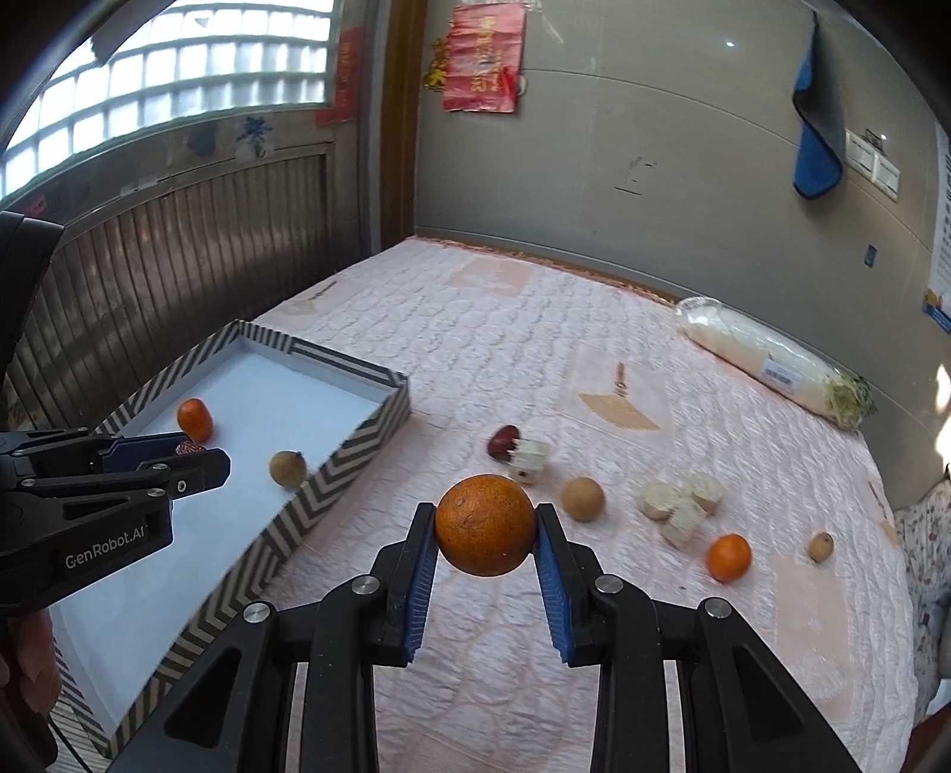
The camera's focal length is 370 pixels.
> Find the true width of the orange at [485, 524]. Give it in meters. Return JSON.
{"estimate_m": 0.031}
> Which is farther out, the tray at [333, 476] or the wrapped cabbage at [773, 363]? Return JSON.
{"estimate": "wrapped cabbage"}
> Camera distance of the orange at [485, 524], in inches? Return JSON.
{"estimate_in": 4.0}
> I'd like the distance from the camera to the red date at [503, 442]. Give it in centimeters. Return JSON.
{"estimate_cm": 24.6}
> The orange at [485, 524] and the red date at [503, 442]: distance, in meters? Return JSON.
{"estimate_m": 0.146}
